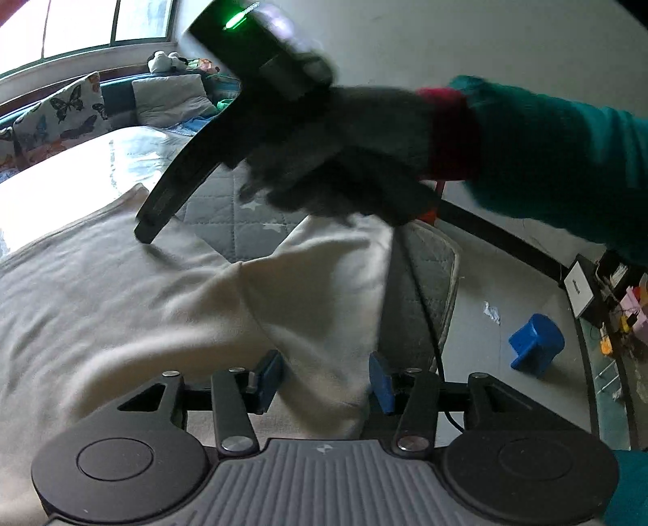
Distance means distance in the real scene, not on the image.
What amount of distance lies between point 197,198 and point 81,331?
201 mm

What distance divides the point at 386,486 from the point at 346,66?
7.218ft

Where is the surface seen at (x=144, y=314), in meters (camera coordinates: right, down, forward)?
(-0.120, 0.019, 0.171)

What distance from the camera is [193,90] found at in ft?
5.571

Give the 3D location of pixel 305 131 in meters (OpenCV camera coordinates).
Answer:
(-0.011, -0.077, 0.137)

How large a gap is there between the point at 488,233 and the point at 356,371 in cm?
207.5

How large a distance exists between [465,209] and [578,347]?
3.940 ft

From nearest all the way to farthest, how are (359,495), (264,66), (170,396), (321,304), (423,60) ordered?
(359,495) < (170,396) < (264,66) < (321,304) < (423,60)

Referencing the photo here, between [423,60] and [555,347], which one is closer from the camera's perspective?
[555,347]

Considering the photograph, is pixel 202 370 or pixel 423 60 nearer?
pixel 202 370

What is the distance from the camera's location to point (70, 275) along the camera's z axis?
176 mm

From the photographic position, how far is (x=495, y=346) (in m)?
1.193

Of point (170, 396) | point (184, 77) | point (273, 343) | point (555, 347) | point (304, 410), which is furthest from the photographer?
point (184, 77)

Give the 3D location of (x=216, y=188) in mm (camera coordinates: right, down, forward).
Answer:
(-130, -113, 325)

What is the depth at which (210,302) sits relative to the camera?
0.601ft

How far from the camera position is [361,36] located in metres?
1.469

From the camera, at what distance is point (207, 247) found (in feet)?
0.756

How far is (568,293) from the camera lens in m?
1.613

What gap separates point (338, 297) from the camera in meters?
0.217

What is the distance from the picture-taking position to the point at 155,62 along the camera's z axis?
1.475 metres

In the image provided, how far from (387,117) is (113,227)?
0.253 m

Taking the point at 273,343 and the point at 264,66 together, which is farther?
the point at 273,343

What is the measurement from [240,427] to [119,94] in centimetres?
221.6
